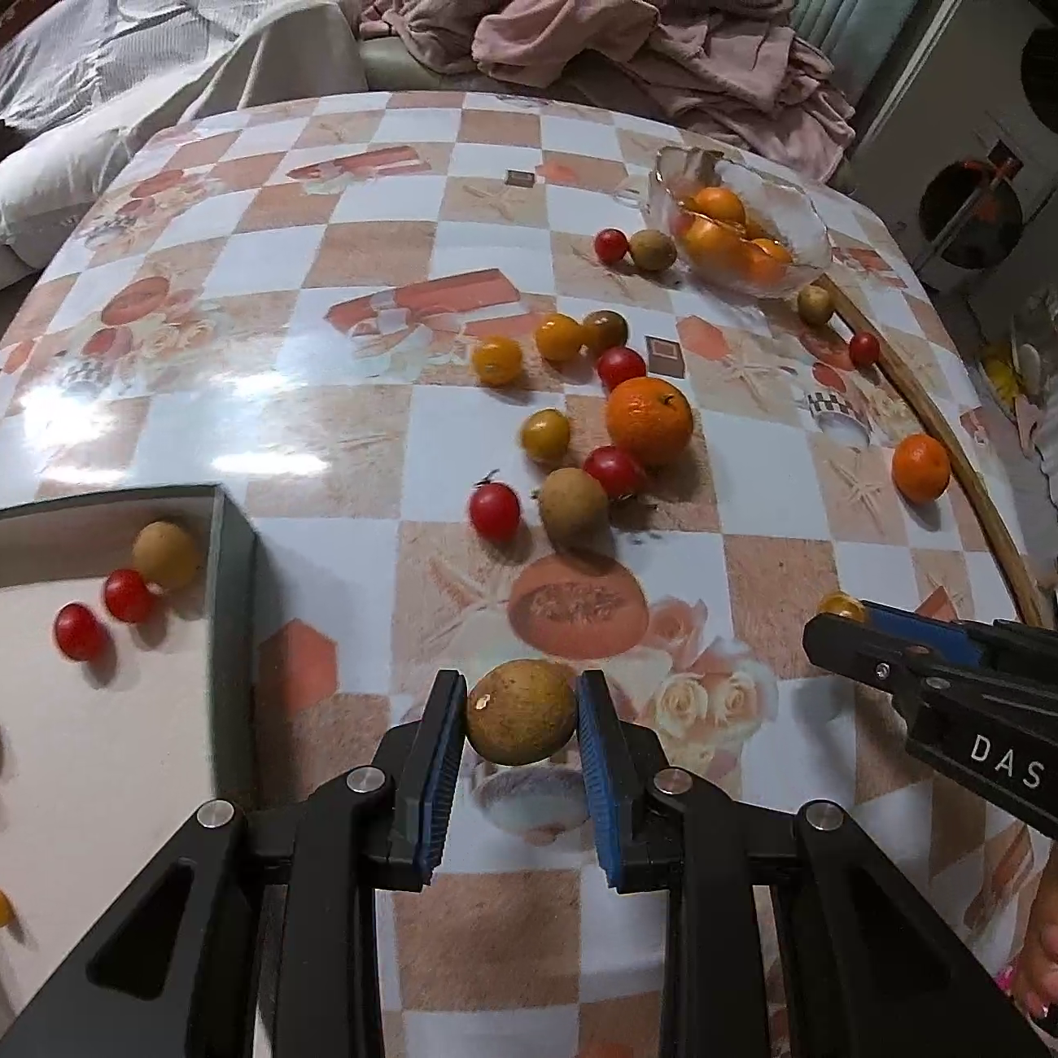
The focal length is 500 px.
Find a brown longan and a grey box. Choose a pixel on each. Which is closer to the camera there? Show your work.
Brown longan: at (521, 710), depth ≈ 10.2 cm
Grey box: at (236, 562), depth ≈ 15.1 cm
Compare the depths: 10.2 < 15.1
Answer: brown longan
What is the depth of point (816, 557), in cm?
20.5
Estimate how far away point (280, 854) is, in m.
0.06
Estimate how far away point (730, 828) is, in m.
0.06
